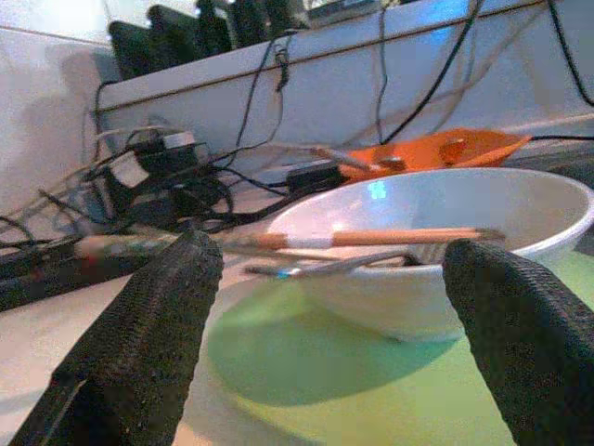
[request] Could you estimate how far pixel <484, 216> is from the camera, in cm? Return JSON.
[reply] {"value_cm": 23.0}
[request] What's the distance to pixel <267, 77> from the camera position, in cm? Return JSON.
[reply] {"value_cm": 59.0}
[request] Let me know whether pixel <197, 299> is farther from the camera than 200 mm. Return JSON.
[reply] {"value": false}
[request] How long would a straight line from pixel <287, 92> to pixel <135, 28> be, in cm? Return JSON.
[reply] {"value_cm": 33.1}
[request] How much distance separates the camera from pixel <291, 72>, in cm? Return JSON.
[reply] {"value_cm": 58.0}
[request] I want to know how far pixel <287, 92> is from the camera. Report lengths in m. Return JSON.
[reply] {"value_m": 0.591}
